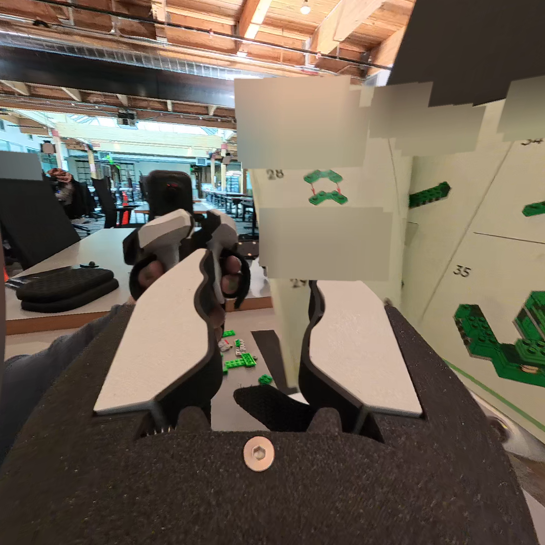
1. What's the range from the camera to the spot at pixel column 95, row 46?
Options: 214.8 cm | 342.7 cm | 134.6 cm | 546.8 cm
342.7 cm
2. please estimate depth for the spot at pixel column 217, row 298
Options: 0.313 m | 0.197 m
0.197 m
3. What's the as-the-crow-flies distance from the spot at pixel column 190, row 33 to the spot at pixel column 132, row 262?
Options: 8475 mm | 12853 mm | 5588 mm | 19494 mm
5588 mm
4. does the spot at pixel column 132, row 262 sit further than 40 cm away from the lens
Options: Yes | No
No
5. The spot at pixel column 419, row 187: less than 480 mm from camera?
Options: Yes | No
Yes
